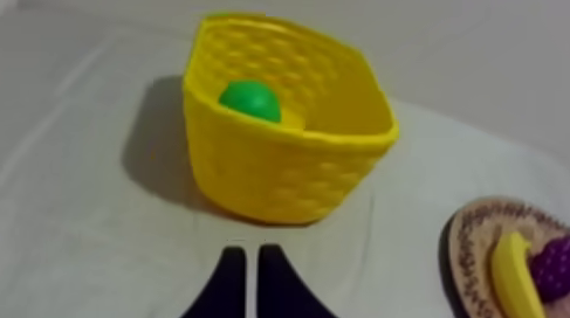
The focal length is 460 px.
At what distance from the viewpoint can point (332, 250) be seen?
416 mm

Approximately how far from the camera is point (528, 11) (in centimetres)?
62.4

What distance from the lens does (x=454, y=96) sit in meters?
0.717

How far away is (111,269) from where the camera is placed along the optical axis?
0.324 meters

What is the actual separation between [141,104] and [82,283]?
0.263m

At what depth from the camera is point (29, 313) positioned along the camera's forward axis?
0.267 m

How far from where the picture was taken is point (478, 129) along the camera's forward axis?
29.28 inches

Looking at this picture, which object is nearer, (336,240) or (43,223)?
(43,223)

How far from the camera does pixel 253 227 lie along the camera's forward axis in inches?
16.13

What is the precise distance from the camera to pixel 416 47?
2.225 feet

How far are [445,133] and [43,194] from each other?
57.5 cm

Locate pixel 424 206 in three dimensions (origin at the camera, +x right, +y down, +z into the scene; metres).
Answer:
(0.165, 0.055, 0.516)

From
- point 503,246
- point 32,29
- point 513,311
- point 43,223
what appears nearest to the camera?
point 43,223

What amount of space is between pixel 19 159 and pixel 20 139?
0.106 ft

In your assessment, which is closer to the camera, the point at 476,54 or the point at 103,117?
the point at 103,117

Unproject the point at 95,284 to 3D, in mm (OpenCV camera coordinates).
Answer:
(-140, 94, 307)

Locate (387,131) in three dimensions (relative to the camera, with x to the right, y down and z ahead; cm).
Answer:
(9.0, -2.4, 39.1)

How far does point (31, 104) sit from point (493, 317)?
539mm

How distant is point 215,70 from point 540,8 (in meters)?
0.526

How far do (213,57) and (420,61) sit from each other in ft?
1.170

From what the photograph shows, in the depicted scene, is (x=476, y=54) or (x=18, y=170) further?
(x=476, y=54)

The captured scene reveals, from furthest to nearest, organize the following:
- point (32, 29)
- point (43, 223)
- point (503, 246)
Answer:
point (32, 29)
point (503, 246)
point (43, 223)

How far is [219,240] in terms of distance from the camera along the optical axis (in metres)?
0.383
